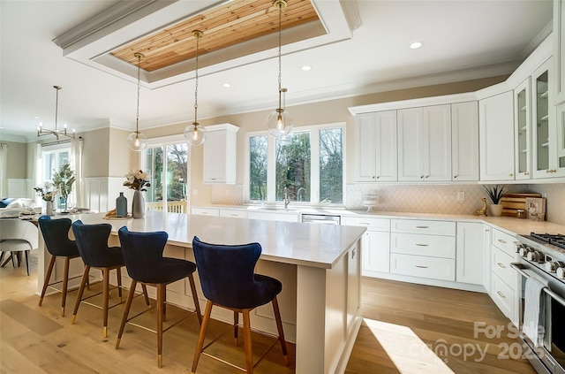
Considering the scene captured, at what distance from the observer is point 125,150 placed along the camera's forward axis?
6625 mm

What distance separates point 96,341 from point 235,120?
159 inches

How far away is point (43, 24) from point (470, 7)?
13.3 feet

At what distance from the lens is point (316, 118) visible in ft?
14.4

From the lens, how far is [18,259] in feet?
13.1

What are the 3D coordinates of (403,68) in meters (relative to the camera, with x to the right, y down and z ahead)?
(1.62, -1.58, 3.37)

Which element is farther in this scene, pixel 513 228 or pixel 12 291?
pixel 12 291

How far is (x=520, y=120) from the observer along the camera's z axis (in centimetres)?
269

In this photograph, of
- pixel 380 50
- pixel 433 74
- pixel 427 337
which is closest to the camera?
pixel 427 337

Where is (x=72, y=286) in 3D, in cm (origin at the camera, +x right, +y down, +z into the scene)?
(-255, 121, 307)

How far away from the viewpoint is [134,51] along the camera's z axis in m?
3.19

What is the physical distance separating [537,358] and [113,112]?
23.8 ft

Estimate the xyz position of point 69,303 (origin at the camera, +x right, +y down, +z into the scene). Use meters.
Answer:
(-2.27, 1.24, 2.69)

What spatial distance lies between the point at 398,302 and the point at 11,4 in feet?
15.5

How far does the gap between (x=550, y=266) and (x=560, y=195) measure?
163 cm

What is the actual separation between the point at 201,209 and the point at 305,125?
249 centimetres

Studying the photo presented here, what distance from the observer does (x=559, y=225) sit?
243cm

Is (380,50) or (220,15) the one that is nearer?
(220,15)

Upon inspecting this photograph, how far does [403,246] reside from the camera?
3299 mm

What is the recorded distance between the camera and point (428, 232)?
3.16m

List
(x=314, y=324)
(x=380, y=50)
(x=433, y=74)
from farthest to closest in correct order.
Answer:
(x=433, y=74) → (x=380, y=50) → (x=314, y=324)

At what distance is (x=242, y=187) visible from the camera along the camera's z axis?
16.4ft

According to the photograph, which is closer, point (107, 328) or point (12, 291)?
point (107, 328)
